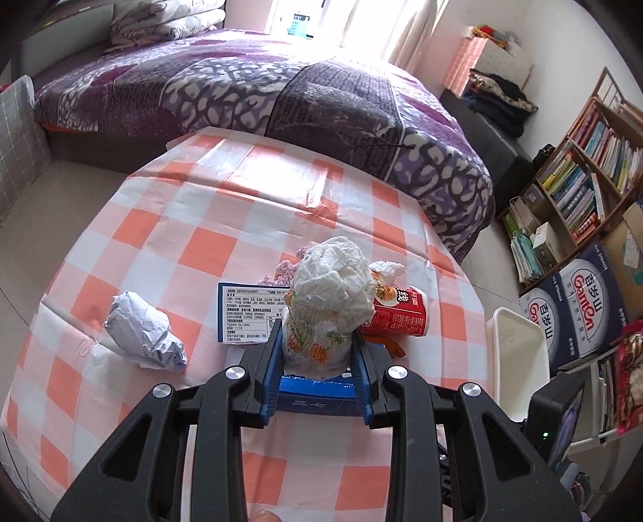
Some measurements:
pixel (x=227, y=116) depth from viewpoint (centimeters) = 42.2
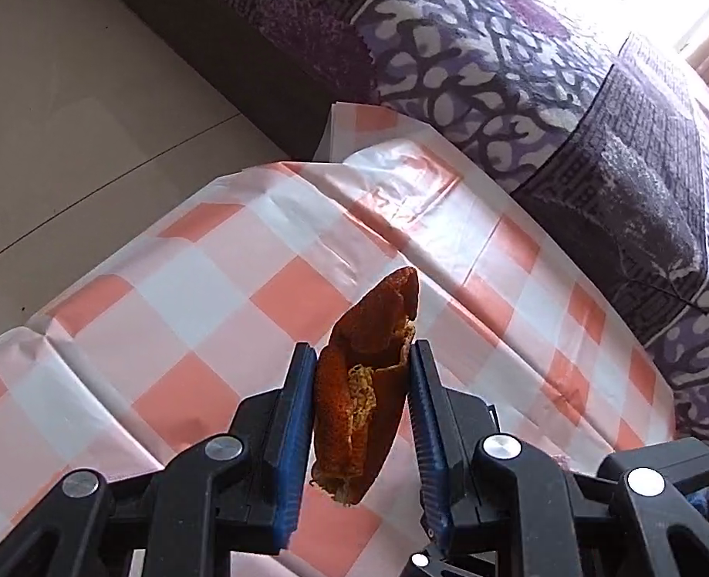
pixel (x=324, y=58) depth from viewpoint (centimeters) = 55.8
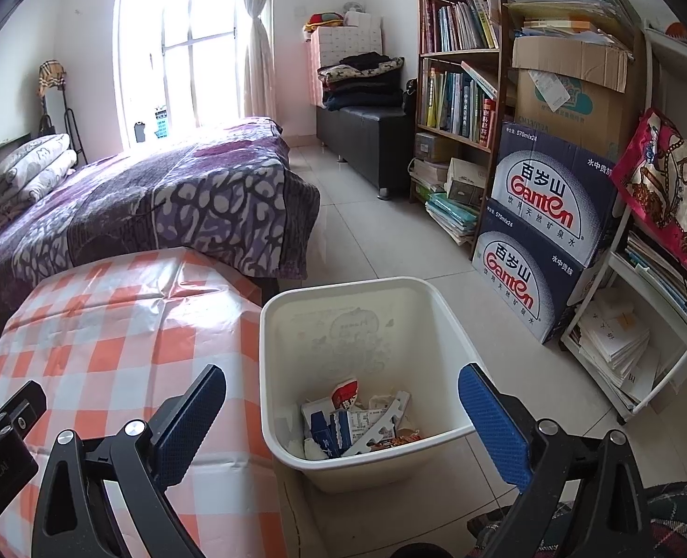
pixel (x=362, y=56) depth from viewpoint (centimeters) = 149.9
